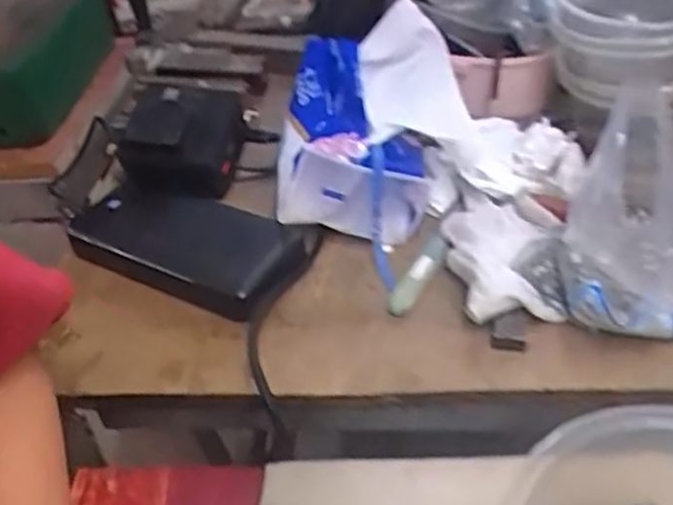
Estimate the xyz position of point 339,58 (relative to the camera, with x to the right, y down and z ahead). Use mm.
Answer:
(2, -135, 489)

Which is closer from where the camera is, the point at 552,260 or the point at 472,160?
the point at 552,260

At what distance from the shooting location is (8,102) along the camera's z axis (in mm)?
628

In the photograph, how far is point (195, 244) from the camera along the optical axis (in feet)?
1.498

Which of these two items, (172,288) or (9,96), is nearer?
(172,288)

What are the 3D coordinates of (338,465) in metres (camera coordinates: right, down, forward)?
(0.001, 0.116, 0.385)

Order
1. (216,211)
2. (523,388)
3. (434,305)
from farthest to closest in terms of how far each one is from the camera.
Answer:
(216,211), (434,305), (523,388)

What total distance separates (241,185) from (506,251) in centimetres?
21.1

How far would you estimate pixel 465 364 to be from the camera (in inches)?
15.42

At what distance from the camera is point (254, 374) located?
37.3 cm

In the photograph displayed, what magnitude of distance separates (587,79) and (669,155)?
11.2 cm

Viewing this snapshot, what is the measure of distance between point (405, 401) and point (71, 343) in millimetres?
204

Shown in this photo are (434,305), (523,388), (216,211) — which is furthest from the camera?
(216,211)

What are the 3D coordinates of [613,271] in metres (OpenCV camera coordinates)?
(0.140, 0.010, 0.363)

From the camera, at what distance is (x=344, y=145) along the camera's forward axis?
428mm

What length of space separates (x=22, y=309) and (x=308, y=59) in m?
0.303

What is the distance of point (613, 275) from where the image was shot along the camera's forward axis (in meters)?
0.366

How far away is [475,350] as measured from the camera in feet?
1.302

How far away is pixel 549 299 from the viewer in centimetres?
40.0

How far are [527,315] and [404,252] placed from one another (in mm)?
96

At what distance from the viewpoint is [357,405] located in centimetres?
38.5

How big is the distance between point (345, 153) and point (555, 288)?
5.68 inches
